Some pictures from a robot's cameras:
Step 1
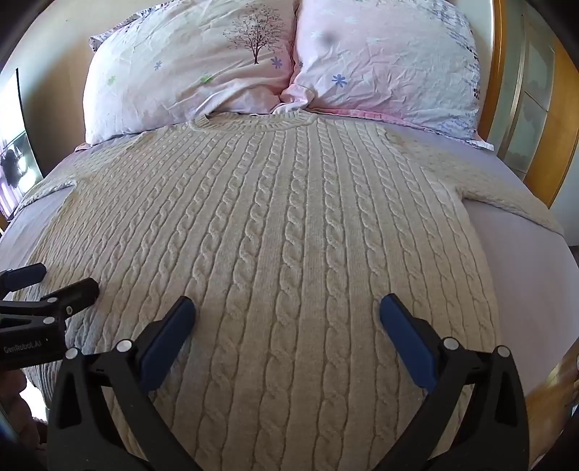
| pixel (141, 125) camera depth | 347 mm |
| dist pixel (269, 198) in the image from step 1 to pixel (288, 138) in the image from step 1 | 126 mm |
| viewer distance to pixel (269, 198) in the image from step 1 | 180 mm |
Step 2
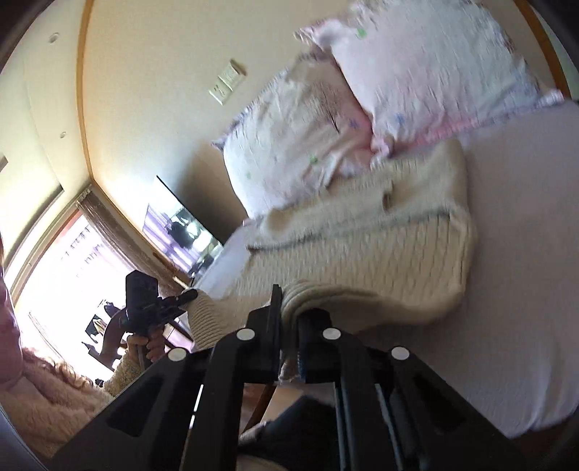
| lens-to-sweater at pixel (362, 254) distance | 285 mm |
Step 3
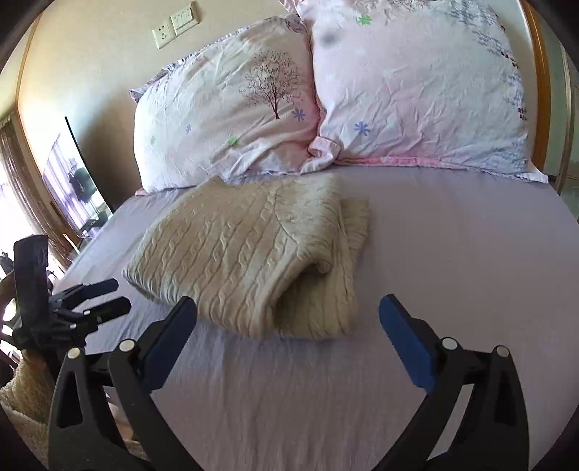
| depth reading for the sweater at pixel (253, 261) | 190 mm |
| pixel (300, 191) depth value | 256 mm |
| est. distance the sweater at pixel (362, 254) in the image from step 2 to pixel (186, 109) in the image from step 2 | 966 mm |
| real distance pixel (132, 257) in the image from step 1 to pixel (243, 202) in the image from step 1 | 99 mm |
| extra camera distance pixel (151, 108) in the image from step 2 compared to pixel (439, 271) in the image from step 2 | 689 mm |
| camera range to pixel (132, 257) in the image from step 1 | 136 mm |
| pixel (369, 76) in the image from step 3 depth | 256 mm |
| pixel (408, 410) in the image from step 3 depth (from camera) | 99 mm |
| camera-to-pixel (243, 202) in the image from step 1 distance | 176 mm |
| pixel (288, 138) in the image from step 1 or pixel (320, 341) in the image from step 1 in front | Pixel (320, 341) in the image from step 1 |
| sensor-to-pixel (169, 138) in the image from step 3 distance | 425 mm |
